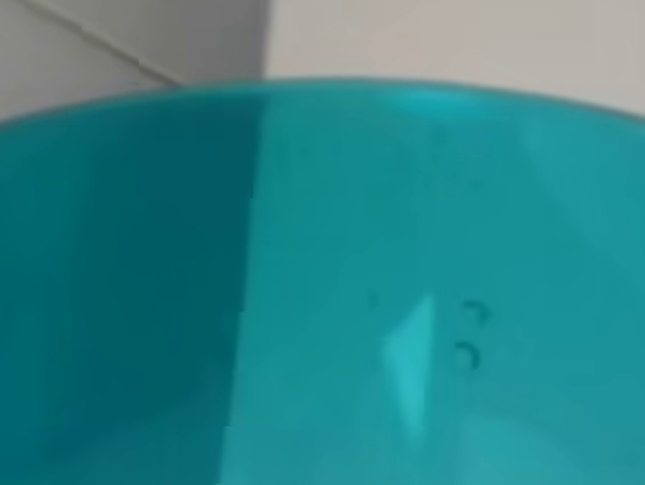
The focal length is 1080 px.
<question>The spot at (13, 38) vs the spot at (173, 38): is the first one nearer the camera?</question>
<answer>Yep.</answer>
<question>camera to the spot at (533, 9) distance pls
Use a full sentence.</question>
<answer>The distance from the camera to the spot at (533, 9) is 45.9 centimeters.</answer>
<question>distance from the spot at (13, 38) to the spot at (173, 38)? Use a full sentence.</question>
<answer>The Euclidean distance from the spot at (13, 38) to the spot at (173, 38) measures 11.3 centimeters.</answer>
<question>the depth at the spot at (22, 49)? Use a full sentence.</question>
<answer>The photo places the spot at (22, 49) at a depth of 56.7 centimeters.</answer>
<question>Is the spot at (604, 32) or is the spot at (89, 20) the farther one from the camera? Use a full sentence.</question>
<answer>Between the spot at (604, 32) and the spot at (89, 20), the more distant from the lens is the spot at (89, 20).</answer>
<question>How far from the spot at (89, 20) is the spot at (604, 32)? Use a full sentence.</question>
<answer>The 3D distance between the spot at (604, 32) and the spot at (89, 20) comes to 29.8 centimeters.</answer>
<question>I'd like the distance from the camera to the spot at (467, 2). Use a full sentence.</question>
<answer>The depth at the spot at (467, 2) is 49.2 centimeters.</answer>
